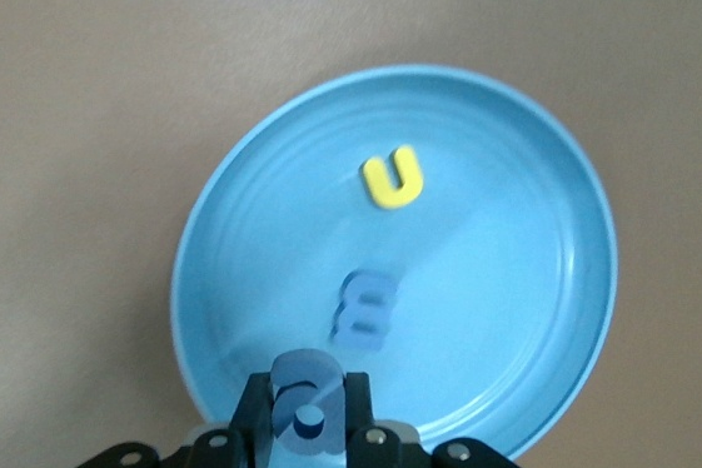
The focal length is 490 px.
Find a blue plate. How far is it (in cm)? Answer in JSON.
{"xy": [501, 255], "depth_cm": 22.7}
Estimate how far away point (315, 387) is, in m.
0.139
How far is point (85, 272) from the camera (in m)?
0.207
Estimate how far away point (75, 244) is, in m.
0.204
